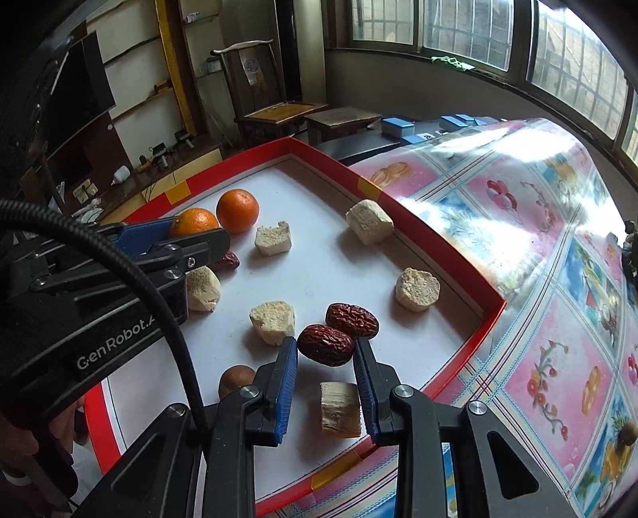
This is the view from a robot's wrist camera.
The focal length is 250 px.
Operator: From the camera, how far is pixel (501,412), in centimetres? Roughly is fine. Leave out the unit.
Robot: 11
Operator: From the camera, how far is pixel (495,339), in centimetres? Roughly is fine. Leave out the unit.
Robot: 14
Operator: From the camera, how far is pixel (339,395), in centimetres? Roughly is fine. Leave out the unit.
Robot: 10
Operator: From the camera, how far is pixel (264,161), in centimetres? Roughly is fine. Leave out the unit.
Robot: 24
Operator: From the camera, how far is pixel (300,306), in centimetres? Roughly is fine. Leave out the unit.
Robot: 15
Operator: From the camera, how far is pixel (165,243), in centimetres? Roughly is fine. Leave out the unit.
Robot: 9
